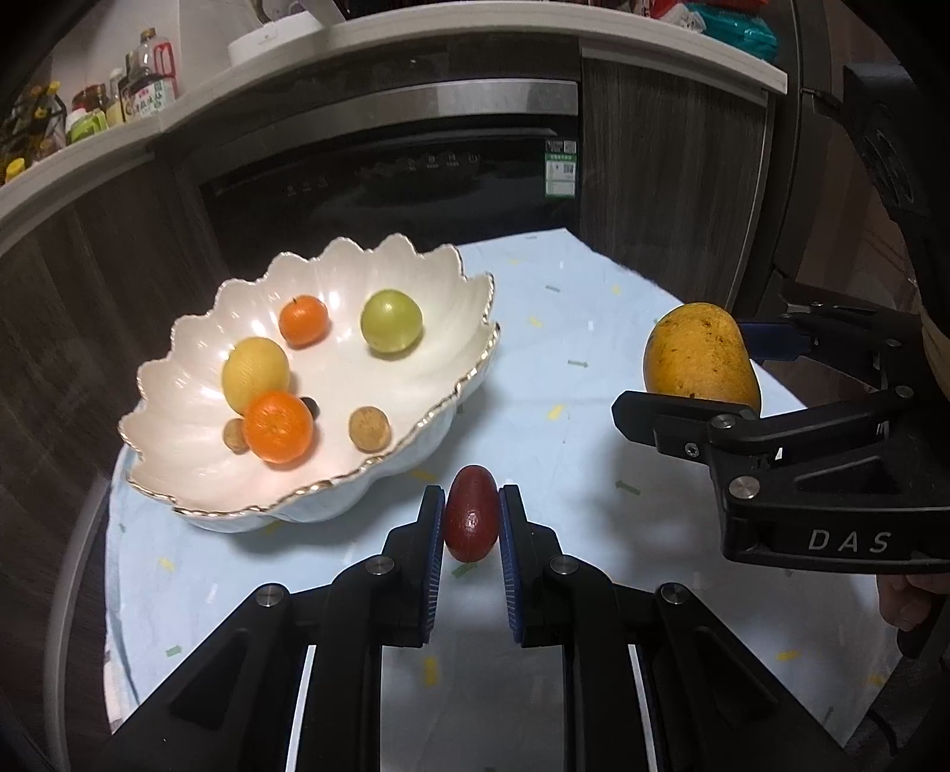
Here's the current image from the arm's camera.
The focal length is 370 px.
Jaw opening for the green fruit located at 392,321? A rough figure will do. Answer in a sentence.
The real width of the green fruit located at 392,321 is roughly 5 cm.

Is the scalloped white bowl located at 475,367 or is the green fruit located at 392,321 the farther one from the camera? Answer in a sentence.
Between the green fruit located at 392,321 and the scalloped white bowl located at 475,367, the one that lies farther from the camera is the green fruit.

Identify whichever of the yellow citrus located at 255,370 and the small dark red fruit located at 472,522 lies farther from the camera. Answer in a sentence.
Between the yellow citrus located at 255,370 and the small dark red fruit located at 472,522, the one lying at greater depth is the yellow citrus.

